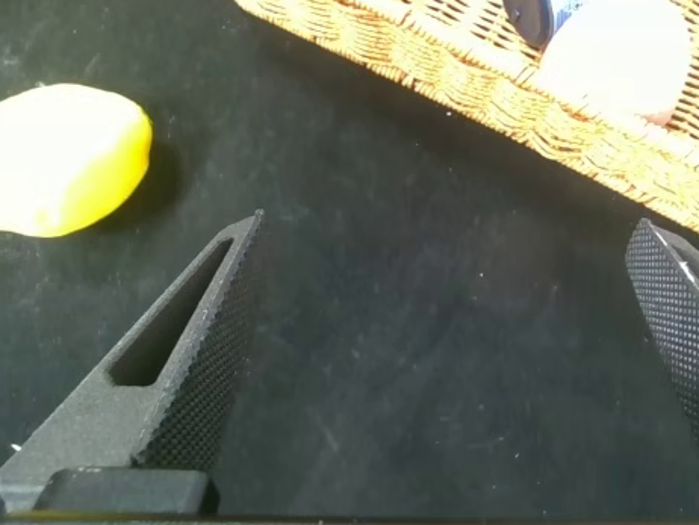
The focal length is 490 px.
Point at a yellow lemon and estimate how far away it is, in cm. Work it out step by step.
Pixel: (53, 159)
Edge pixels: (53, 85), (53, 236)
Size in the image = 236 - 85 = 151 px
Actual size: about 7.5 cm
Depth = focal length * actual size / size in the image = 490 * 7.5 / 151 = 24.3 cm
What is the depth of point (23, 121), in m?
0.23
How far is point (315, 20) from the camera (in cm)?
25.6
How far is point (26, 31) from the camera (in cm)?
28.8
